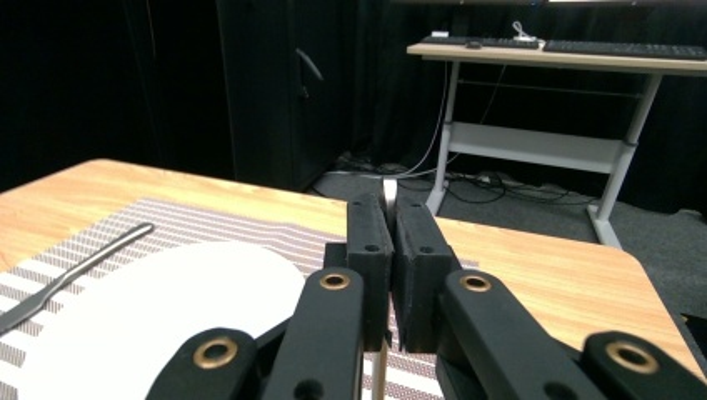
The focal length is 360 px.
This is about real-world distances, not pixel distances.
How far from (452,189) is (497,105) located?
0.460m

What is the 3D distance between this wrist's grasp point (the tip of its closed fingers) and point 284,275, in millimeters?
242

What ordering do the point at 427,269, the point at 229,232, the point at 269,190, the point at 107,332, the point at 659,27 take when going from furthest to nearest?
the point at 659,27 → the point at 269,190 → the point at 229,232 → the point at 107,332 → the point at 427,269

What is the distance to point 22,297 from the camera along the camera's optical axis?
329 mm

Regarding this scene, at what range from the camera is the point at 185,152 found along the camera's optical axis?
1.549 meters

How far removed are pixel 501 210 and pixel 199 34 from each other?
1467mm

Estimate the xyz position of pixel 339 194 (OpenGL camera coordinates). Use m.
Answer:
(-0.068, 0.028, -1.836)

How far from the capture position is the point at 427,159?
1.977 meters

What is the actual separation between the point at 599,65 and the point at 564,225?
734mm

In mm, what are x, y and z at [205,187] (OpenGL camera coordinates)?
(-214, 18, -527)

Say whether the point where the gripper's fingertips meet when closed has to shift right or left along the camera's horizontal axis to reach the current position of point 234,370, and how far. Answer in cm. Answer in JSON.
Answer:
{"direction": "left", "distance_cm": 2.6}

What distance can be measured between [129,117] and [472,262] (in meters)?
1.448

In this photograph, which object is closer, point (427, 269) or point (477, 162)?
point (427, 269)

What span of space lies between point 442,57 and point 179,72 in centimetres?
98.6

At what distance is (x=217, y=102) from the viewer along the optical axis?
1420 mm

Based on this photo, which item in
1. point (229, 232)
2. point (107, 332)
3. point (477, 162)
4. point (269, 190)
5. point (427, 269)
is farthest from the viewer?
point (477, 162)

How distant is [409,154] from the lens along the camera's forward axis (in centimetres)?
204.7

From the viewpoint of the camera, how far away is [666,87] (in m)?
1.521

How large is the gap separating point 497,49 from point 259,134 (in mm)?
991

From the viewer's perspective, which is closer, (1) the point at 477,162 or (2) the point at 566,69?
(2) the point at 566,69

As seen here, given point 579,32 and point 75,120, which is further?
point 579,32

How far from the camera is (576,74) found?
5.070 ft

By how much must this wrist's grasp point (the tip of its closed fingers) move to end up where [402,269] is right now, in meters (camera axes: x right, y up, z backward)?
(0.002, -0.009, 0.031)

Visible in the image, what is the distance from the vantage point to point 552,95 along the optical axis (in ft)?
5.300

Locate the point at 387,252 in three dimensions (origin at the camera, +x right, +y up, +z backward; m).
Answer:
(0.008, -0.011, -0.078)

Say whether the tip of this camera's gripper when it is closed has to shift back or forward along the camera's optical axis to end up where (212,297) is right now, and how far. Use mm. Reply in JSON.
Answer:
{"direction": "forward", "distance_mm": 211}

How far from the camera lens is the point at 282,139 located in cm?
156.0
